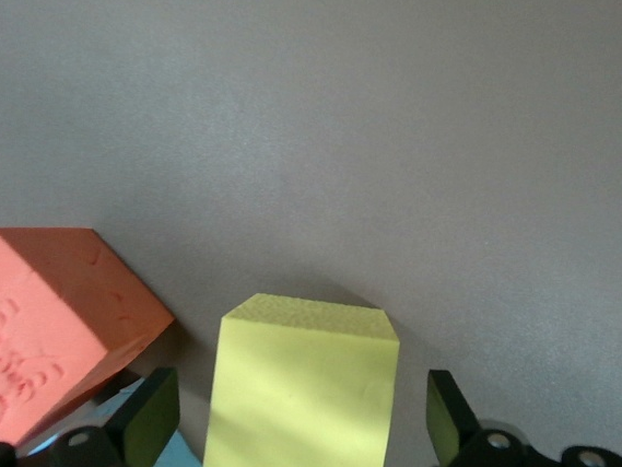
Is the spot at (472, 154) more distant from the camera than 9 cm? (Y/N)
Y
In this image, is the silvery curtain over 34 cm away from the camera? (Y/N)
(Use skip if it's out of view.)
skip
